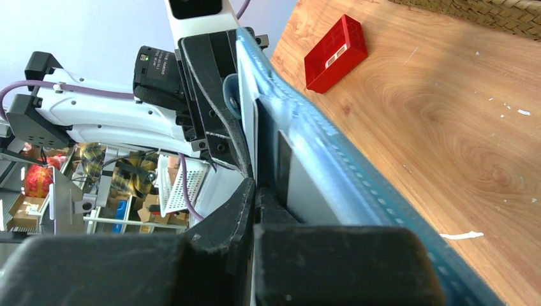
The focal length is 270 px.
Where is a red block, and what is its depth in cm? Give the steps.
Position in the image: (327, 68)
Opposite edges: (307, 87), (362, 29)
Apparent size = √((362 - 307)² + (87 - 29)²) = 80 px
Real size ≈ 11.0 cm
Depth = focal length · real size / apparent size = 270 · 11.0 / 80 = 37.1 cm
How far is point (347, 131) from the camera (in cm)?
37.2
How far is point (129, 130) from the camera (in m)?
0.41
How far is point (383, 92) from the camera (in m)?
0.33
